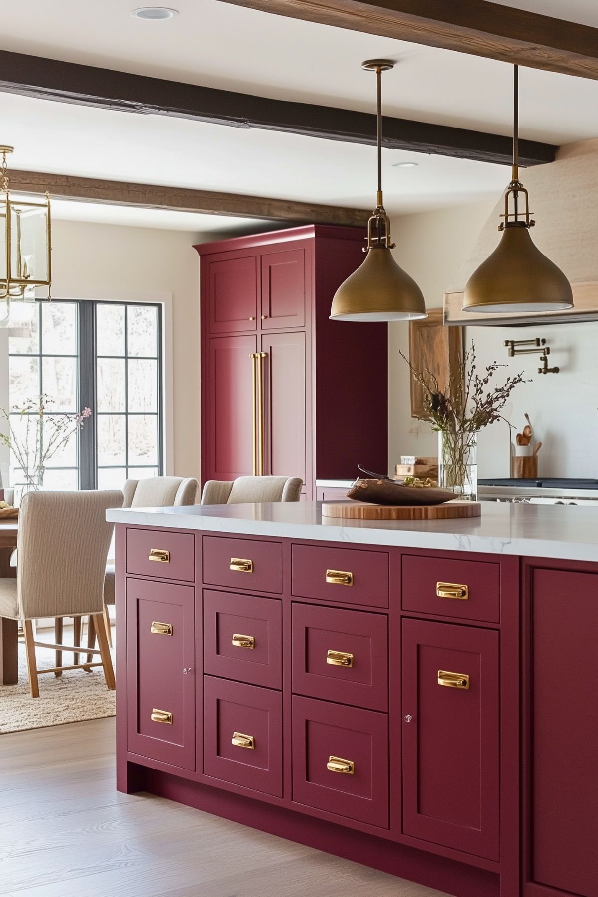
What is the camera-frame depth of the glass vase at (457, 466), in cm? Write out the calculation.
Opposite edges: (465, 435), (466, 499)
Actual span parallel to the image plane ≈ 20.9 cm
Apparent span = sqrt((466 - 465)^2 + (499 - 435)^2) = 64 px
Focal length ≈ 1130 px
Depth = focal length * actual span / apparent span = 1130 * 20.9 / 64 = 369.0 cm
